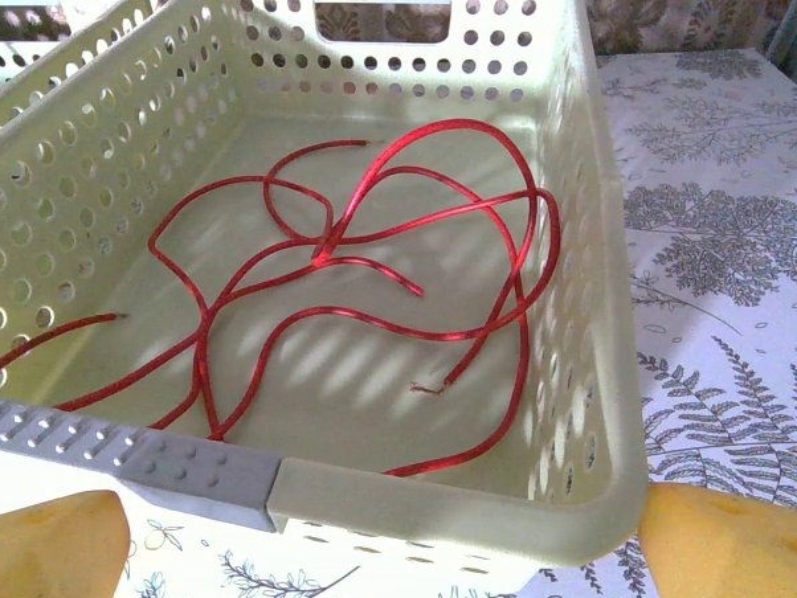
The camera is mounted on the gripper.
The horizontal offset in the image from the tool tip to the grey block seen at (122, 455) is 5.1 cm to the left.
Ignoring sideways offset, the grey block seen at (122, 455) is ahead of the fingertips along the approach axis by 1.0 cm.
